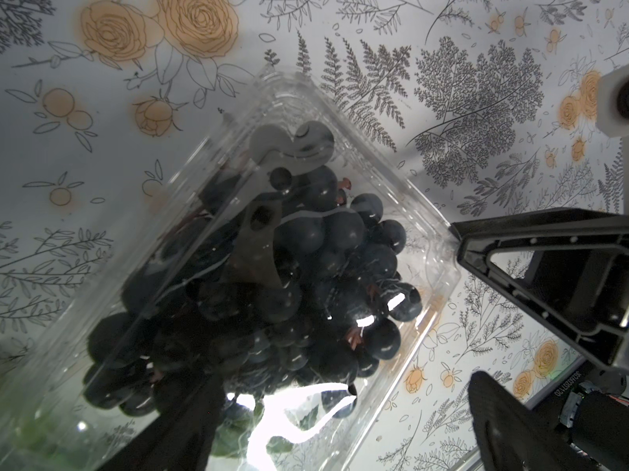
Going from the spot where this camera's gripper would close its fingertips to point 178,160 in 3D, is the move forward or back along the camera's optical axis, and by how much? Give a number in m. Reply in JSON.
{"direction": "forward", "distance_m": 0.061}

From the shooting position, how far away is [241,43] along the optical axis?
0.158m

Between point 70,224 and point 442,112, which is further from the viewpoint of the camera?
point 442,112

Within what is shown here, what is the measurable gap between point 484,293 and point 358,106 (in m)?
0.190

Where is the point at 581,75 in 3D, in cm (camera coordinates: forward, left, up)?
(23.8, -26.8, 15.1)

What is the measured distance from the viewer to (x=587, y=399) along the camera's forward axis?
0.856ft

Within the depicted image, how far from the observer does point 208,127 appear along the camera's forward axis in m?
0.158

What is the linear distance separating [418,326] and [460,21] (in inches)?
9.05

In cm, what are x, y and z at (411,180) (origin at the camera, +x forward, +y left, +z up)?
(19.8, -7.6, 4.0)

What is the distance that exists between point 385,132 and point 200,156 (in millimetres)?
122

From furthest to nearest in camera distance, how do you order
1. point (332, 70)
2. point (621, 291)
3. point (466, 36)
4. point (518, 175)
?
point (518, 175) → point (466, 36) → point (332, 70) → point (621, 291)

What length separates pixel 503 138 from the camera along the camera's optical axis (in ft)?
0.717

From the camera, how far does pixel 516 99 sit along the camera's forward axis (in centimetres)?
21.9

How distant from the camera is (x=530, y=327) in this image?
252 millimetres

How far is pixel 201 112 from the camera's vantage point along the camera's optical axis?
15.7 centimetres

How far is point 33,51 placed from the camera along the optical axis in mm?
136

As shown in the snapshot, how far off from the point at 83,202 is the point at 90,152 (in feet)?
0.079

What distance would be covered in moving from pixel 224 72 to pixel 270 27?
38 millimetres

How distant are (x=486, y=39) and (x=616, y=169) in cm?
23.1

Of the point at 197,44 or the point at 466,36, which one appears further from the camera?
the point at 466,36

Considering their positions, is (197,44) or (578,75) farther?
(578,75)

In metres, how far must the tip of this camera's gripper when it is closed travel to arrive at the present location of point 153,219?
0.129

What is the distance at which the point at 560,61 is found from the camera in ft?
0.749

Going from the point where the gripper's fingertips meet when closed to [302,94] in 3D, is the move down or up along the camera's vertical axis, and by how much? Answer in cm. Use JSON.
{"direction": "up", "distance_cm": 13.4}

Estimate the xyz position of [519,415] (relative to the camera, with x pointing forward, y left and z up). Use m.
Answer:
(0.066, -0.055, -0.046)

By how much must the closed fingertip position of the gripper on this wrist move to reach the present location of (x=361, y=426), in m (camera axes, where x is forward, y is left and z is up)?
(0.111, -0.028, -0.091)

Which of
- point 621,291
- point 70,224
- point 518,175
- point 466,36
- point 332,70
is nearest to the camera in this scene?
point 621,291
